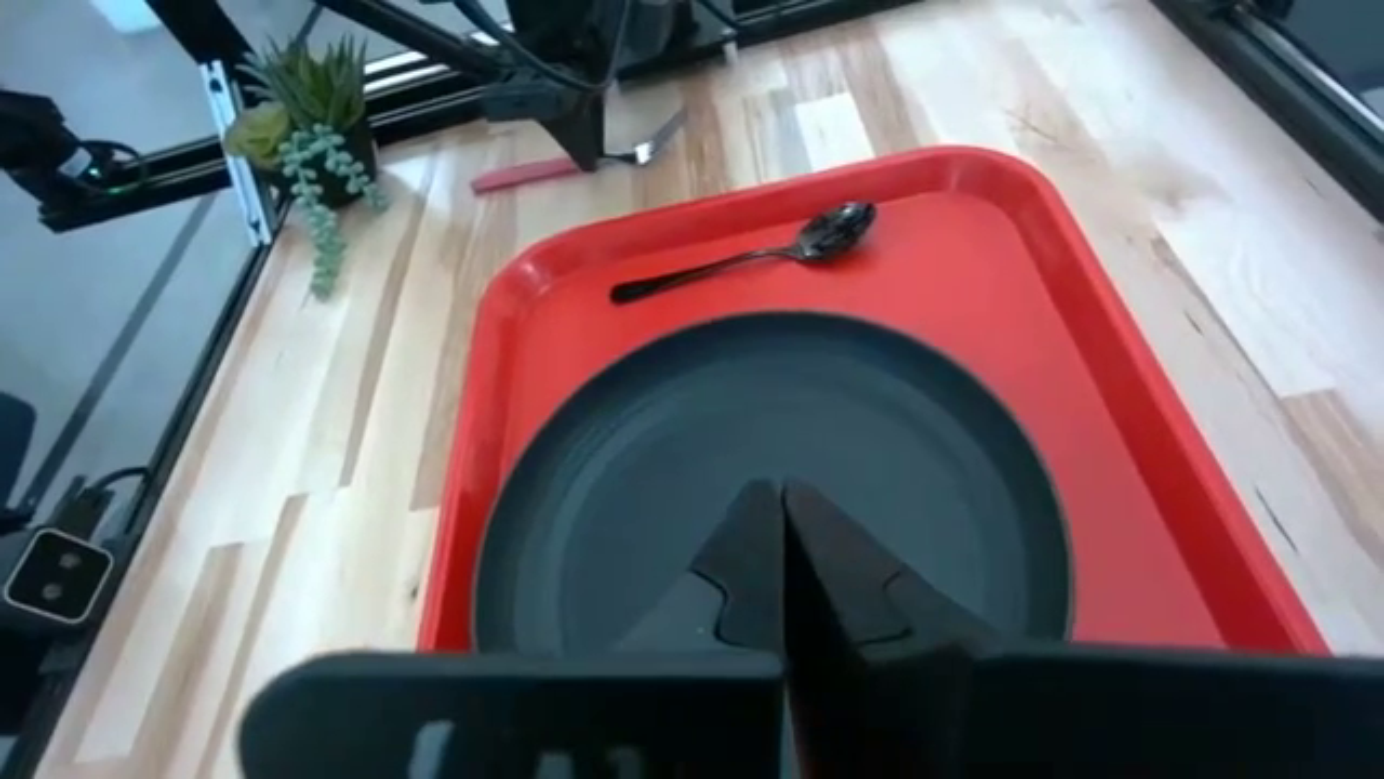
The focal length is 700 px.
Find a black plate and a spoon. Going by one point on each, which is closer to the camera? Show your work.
Black plate: at (814, 399), depth ≈ 35.5 cm
Spoon: at (829, 236), depth ≈ 42.4 cm
Comparison: 35.5 < 42.4
Closer to the camera: black plate
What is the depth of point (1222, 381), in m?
0.331
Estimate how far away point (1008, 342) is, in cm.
36.9
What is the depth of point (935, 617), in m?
0.064
